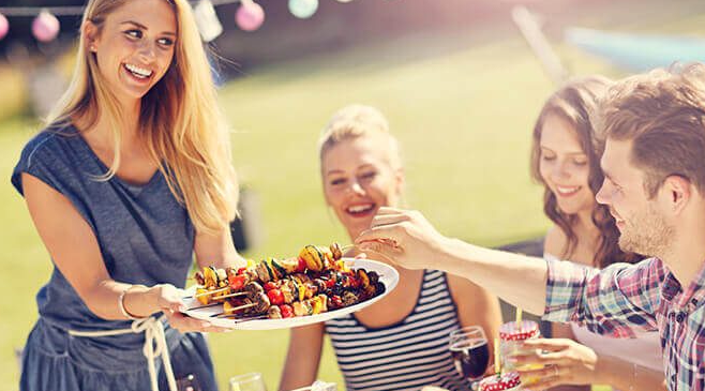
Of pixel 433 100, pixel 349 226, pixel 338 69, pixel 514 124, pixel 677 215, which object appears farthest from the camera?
pixel 338 69

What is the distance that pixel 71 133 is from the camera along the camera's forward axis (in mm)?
2869

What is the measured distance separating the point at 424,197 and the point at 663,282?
31.3ft

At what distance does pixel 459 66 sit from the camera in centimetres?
1998

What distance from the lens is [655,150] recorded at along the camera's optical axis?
198 centimetres

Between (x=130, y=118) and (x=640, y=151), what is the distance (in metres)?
1.67

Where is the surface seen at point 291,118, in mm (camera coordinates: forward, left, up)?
(18222, 1184, 1508)

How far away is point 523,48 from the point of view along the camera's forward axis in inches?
793

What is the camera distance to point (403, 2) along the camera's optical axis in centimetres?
2353

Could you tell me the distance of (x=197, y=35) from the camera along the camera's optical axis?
2987 millimetres

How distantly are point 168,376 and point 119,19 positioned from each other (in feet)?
3.54

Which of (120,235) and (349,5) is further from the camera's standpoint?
(349,5)

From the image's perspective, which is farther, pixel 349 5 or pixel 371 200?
pixel 349 5

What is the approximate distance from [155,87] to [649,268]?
1678 millimetres

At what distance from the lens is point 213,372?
313 cm

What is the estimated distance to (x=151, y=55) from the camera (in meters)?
2.80

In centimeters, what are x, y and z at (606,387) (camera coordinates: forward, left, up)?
(519, -141, -106)

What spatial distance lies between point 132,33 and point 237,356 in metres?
4.34

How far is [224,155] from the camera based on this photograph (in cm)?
314

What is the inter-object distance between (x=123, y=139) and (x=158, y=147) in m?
0.11

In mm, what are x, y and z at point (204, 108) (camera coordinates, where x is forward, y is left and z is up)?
(3103, 494, 289)

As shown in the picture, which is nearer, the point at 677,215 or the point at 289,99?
the point at 677,215

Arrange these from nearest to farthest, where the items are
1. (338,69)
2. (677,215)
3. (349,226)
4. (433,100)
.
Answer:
1. (677,215)
2. (349,226)
3. (433,100)
4. (338,69)
